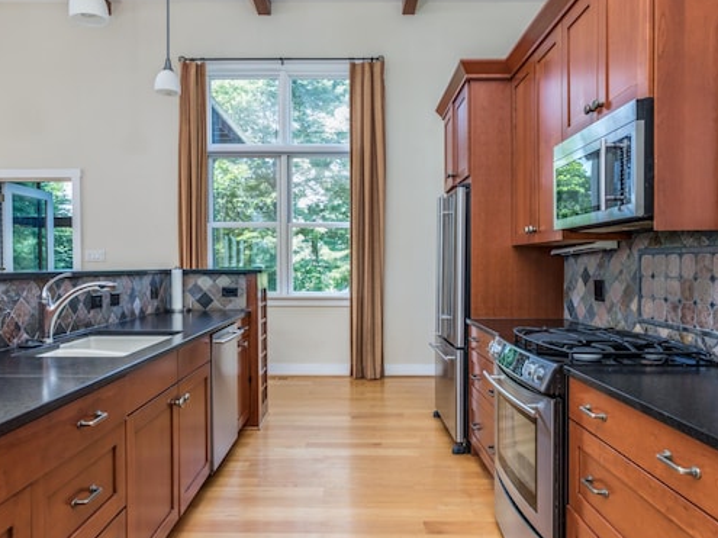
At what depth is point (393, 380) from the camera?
4.97 meters

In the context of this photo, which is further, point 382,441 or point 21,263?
point 21,263

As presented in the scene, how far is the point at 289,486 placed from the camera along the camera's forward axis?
2.57m

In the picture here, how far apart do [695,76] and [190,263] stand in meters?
4.36

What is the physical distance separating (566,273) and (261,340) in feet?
6.89

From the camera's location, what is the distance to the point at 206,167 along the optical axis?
5025 millimetres

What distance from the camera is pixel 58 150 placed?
5.11 meters

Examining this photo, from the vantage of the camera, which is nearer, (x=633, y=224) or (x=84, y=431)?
(x=84, y=431)

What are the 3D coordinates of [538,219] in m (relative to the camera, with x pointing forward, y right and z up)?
(2.68, 0.95, 0.26)

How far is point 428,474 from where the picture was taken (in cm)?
275

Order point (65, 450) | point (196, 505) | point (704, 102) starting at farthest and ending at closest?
point (196, 505), point (704, 102), point (65, 450)

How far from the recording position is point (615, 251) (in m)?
2.53

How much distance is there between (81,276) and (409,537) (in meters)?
1.93

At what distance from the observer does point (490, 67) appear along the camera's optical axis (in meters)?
3.08

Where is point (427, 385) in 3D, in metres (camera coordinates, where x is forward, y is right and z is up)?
(4.81, 0.65, -1.13)

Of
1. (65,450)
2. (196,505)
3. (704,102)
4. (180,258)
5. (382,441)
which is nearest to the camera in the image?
(65,450)

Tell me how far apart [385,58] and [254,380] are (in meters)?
3.54

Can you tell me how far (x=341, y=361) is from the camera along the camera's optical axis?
17.0 feet

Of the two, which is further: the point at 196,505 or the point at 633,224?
the point at 196,505

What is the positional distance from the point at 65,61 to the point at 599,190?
17.9 feet

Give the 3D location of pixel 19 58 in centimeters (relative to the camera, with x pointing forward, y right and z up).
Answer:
(509, -361, 223)

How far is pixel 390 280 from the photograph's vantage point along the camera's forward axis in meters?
5.15

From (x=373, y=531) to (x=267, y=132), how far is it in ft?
13.7
